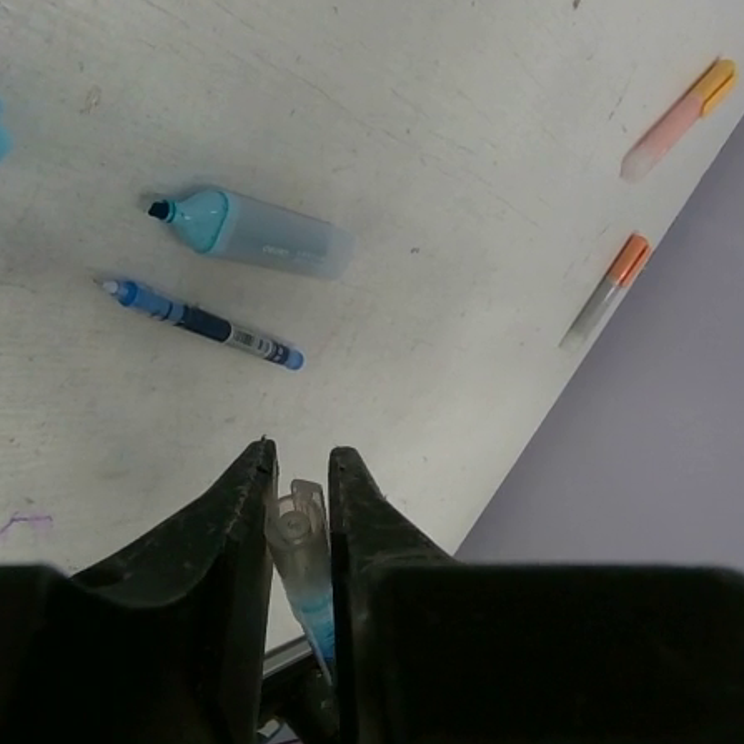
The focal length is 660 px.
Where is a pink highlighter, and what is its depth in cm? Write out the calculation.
Location: (714, 84)
Endpoints: (622, 178), (735, 65)
Span in the image = √((735 - 622)² + (178 - 65)²) = 160 px
True span ≈ 11.7 cm
Depth = focal length × true span / span in the image = 660 × 11.7 / 160 = 48.3 cm
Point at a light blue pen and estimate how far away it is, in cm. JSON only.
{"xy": [130, 295], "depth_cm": 22.1}
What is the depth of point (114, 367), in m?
0.244
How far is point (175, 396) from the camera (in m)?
0.278
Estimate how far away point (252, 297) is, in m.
0.276
